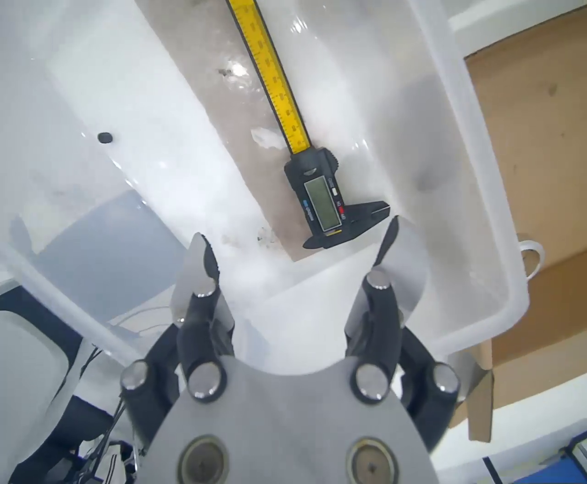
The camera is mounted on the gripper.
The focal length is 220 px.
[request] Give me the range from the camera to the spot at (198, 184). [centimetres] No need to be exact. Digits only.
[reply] 17
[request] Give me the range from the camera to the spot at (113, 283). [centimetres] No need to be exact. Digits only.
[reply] 13
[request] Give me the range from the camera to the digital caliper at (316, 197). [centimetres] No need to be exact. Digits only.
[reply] 15
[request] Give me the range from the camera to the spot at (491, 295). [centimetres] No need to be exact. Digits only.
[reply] 10
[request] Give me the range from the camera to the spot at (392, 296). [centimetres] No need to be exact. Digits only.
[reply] 8
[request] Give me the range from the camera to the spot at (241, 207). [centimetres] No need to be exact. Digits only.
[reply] 18
